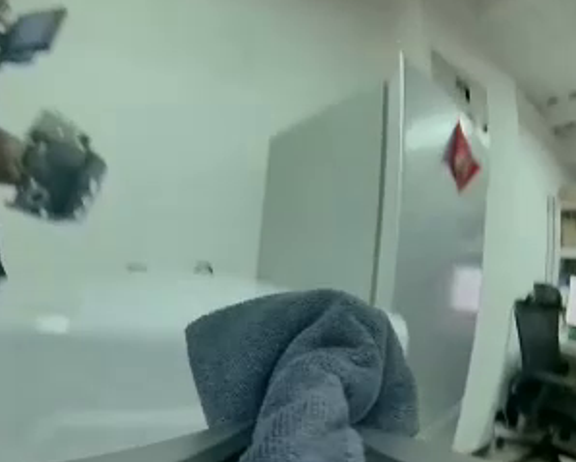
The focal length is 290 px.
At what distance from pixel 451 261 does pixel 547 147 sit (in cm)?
200.9

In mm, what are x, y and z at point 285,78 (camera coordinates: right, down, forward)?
(-15, -635, 1175)

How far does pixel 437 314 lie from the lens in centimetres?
62.9

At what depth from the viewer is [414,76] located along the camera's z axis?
59.0 centimetres

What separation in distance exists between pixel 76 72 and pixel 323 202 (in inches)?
39.07

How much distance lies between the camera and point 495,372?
1291mm

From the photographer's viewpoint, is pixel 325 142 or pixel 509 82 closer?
pixel 325 142

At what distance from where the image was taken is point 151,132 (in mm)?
968

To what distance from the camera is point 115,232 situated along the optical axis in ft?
2.91

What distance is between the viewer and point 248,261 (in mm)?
1034

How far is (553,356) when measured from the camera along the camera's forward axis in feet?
3.98

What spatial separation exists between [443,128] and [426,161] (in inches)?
5.29

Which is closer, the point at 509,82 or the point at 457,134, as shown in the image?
the point at 457,134

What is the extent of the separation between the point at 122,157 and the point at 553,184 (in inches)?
104.78

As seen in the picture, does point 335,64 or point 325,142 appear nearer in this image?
point 325,142

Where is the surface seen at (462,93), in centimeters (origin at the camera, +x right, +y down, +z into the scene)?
(83.7, -70.1, 126.7)

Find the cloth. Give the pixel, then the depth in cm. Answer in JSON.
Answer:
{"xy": [304, 453], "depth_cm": 5.9}

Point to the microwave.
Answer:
[49, 358]

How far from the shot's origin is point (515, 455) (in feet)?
3.35
